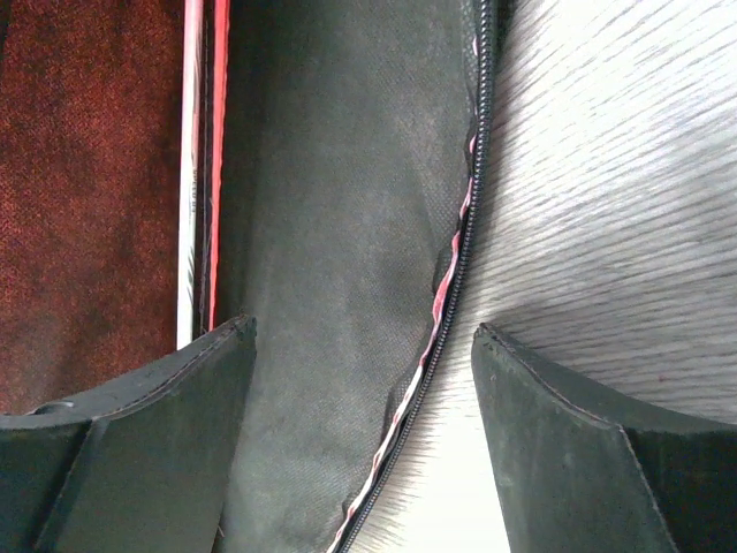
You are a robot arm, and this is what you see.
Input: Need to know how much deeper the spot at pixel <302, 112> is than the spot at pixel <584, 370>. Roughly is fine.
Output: Roughly 6 cm.
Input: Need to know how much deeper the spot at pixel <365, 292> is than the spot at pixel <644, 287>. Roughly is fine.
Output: Roughly 8 cm.
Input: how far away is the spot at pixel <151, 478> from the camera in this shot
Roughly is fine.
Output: 8 cm, roughly.
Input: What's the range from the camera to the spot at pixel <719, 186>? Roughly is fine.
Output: Close to 9 cm.
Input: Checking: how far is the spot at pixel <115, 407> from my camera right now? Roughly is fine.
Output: Depth: 8 cm.
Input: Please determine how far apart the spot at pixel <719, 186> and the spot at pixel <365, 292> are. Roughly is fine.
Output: About 12 cm apart.
